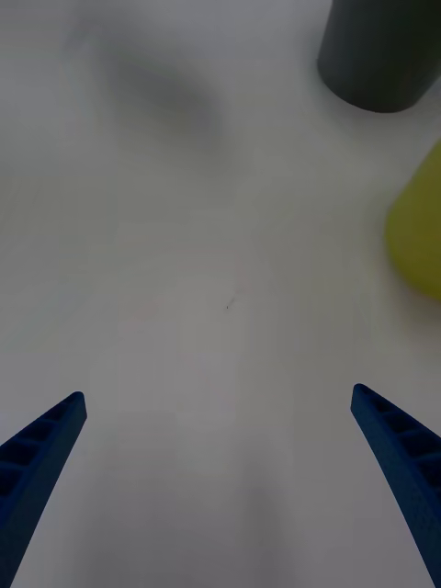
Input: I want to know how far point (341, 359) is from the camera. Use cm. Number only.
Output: 34.8
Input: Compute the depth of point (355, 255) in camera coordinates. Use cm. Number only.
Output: 39.7
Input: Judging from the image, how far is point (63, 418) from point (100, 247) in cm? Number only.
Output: 25.5
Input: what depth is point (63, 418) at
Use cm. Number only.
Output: 13.1
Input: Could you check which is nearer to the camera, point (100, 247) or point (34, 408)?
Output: point (34, 408)
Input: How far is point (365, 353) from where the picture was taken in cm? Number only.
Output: 35.4
